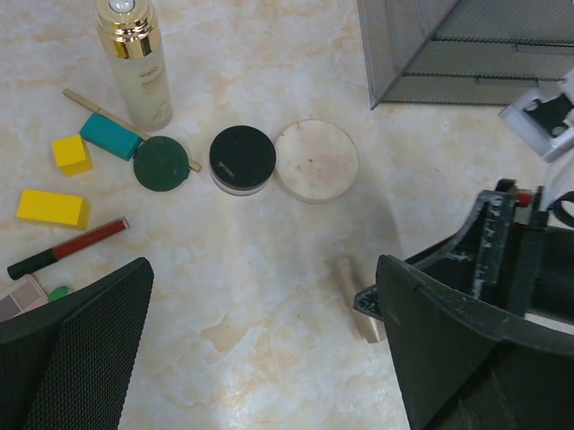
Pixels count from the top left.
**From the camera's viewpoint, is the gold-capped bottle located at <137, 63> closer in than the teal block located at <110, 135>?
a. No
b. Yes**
b

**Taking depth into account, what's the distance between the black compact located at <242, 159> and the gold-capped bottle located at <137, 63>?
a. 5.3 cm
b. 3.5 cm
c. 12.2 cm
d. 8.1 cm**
c

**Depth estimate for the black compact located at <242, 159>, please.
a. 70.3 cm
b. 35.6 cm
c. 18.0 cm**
b

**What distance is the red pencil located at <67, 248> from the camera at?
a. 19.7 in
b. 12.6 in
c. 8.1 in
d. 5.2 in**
b

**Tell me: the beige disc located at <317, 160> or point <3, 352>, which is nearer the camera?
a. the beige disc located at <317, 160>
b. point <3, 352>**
b

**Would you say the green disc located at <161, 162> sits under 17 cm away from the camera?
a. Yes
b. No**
b

